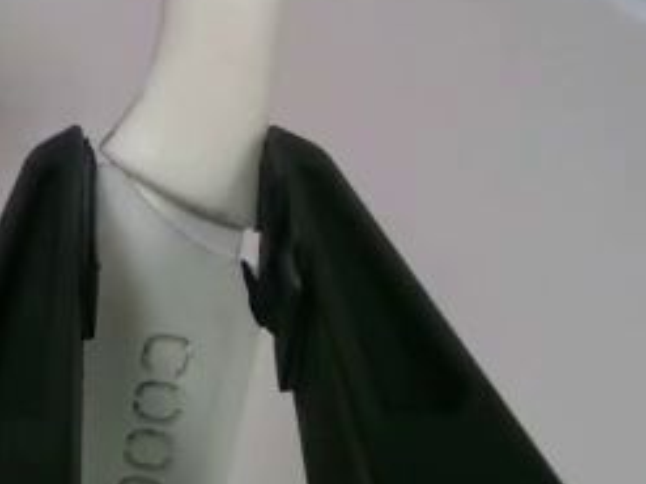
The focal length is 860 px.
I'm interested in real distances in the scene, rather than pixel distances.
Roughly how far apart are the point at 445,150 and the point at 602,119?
0.089 meters

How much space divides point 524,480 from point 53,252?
0.053 metres

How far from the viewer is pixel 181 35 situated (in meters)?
0.115

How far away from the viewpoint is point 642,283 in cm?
42.3

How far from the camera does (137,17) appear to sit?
0.405 meters

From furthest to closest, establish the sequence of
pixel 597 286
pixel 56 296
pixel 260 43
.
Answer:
1. pixel 597 286
2. pixel 260 43
3. pixel 56 296

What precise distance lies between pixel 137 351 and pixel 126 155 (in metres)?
0.028

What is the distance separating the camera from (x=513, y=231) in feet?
1.360

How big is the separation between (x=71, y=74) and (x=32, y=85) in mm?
20

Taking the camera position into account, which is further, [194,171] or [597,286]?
[597,286]

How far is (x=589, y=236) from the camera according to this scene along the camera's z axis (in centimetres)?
42.6

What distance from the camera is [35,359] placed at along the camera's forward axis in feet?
0.264

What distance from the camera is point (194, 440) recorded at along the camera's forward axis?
13.0cm

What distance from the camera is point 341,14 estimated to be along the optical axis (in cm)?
44.3

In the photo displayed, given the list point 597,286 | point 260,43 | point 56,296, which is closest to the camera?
point 56,296

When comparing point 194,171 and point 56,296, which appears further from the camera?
point 194,171

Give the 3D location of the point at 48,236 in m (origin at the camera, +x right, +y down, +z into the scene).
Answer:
(-0.032, 0.000, 0.097)

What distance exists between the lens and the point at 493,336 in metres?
0.387

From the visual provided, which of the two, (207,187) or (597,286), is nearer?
(207,187)

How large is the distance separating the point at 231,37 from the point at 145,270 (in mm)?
34

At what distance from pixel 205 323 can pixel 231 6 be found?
4.5cm

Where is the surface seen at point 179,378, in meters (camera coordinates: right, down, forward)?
(-0.021, 0.020, 0.125)

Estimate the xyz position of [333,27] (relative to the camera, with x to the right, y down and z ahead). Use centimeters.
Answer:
(0.4, -10.9, 43.8)
